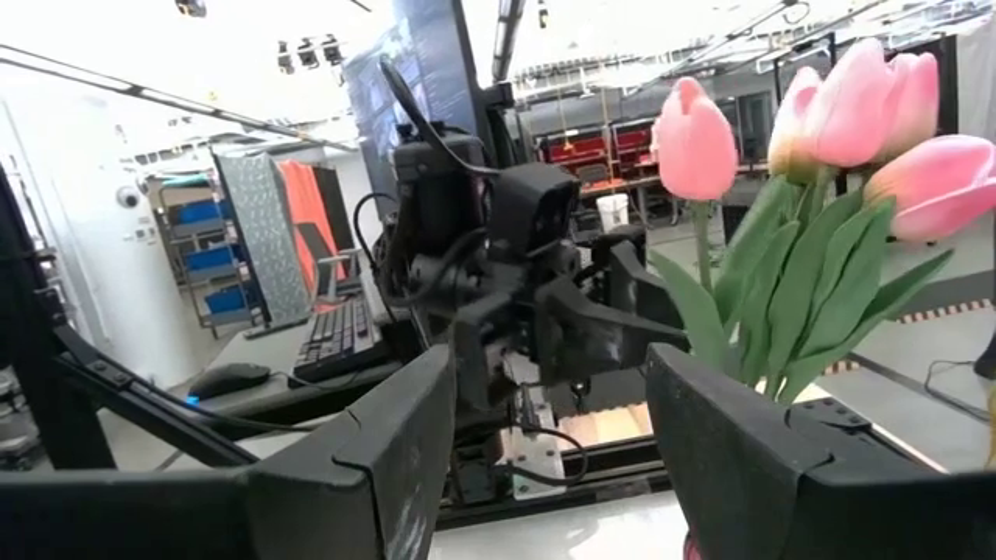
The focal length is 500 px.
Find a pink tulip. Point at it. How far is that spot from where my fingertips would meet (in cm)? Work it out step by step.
Where the fingertips would meet: at (553, 368), depth ≈ 10.9 cm
Pink tulip: at (856, 100), depth ≈ 20.9 cm
Forward = object depth − fingertip depth = 20.9 − 10.9 = 10.0 cm
Right of the fingertips ≈ 13.8 cm
Down from the fingertips ≈ -9.6 cm
Straight-line distance = √(forward² + right² + down²) = √(10.0² + 13.8² + (-9.6)²) = 19.6 cm
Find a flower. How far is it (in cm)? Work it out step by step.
Pixel: (939, 179)
Edge pixels: (914, 148), (964, 226)
Size in pixels = √((964 − 914)² + (226 − 148)²) = 93 px
Physical size ≈ 3.6 cm
Depth = focal length × physical size / size in pixels = 500 × 3.6 / 93 = 19.4 cm
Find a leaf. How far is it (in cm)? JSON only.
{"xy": [690, 296], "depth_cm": 22.9}
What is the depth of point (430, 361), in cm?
9.3
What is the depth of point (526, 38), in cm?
442.7
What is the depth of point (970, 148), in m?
0.189
